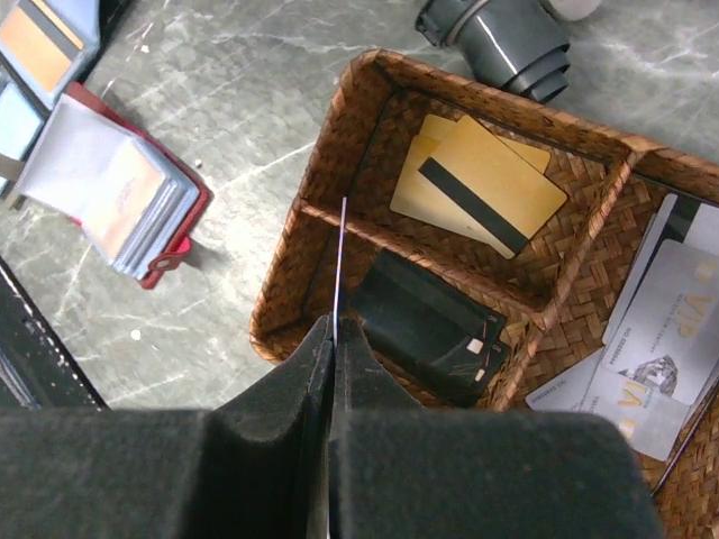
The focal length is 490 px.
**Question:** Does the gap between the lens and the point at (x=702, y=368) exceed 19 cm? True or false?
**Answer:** true

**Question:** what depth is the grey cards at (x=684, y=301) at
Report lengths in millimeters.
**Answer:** 285 mm

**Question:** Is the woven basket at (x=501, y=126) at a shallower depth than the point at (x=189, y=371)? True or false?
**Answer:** true

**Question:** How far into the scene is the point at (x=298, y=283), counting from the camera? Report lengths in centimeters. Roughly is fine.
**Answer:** 34 cm

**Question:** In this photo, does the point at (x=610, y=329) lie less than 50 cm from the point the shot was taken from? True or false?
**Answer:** true

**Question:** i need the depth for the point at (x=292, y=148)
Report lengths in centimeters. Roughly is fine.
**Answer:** 37 cm

